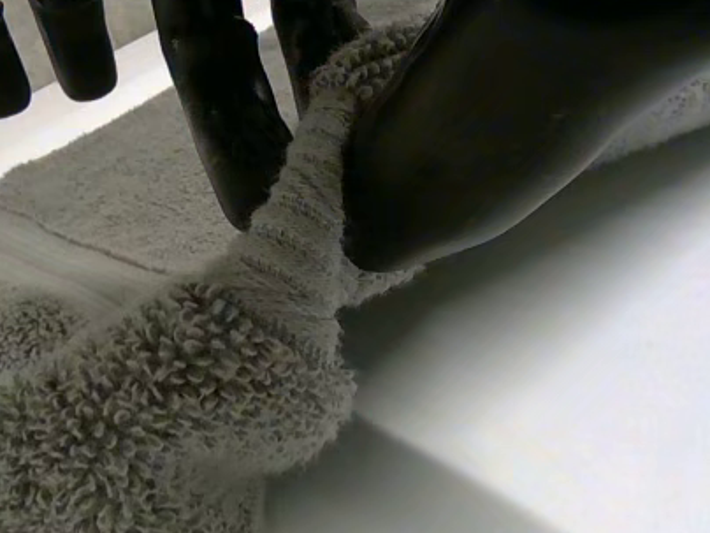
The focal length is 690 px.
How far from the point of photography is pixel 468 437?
0.658ft

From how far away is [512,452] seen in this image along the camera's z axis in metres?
0.194

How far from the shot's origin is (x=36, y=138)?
528 millimetres

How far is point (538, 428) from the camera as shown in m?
0.199
